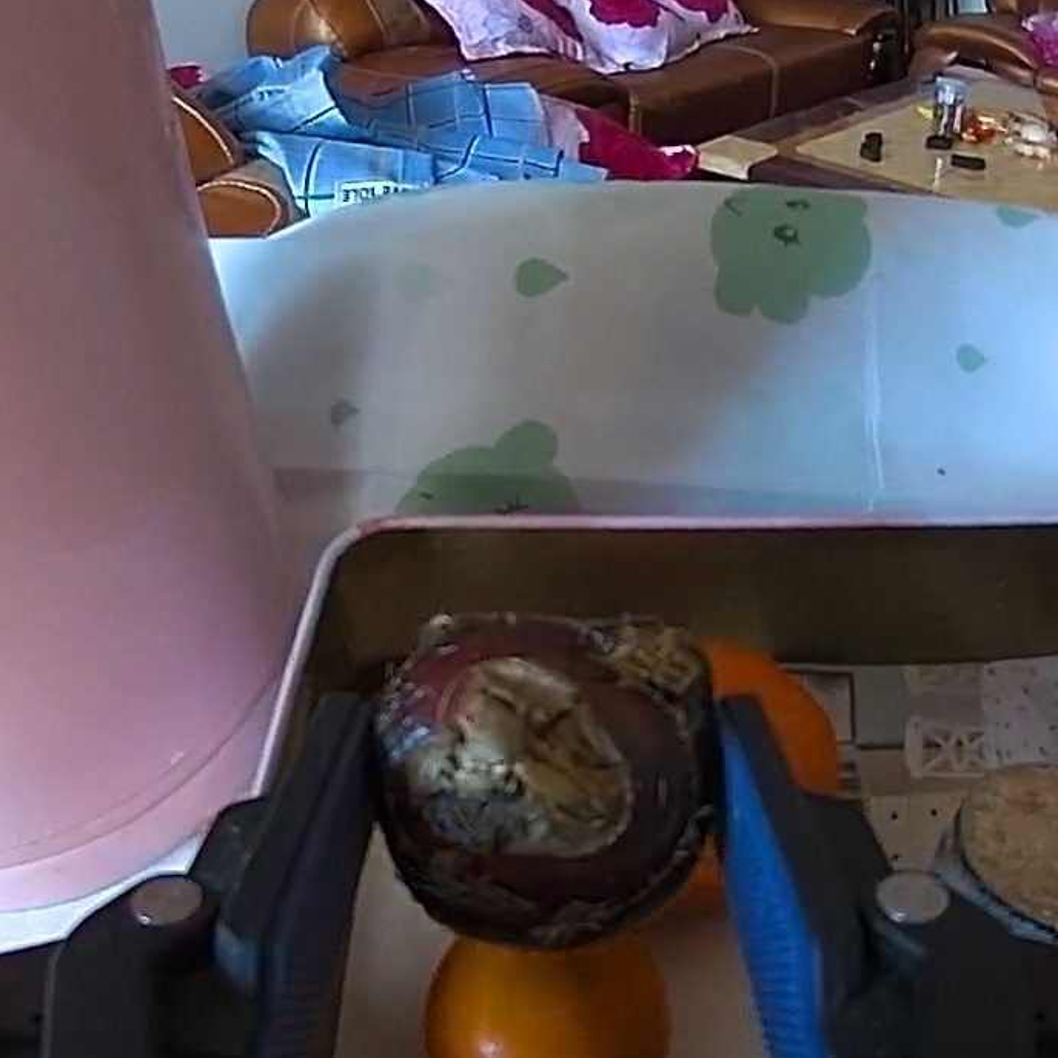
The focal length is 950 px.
Q1. If the picture were flipped upside down, would the orange at (x=544, y=1044) be above the dark brown wrinkled fruit at (x=544, y=752)? Format: JSON
A1. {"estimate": "yes"}

Q2. Printing this photo line by line beginning at the top, would the orange at (x=544, y=1044) start printing later than the dark brown wrinkled fruit at (x=544, y=752)? Format: JSON
A2. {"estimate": "yes"}

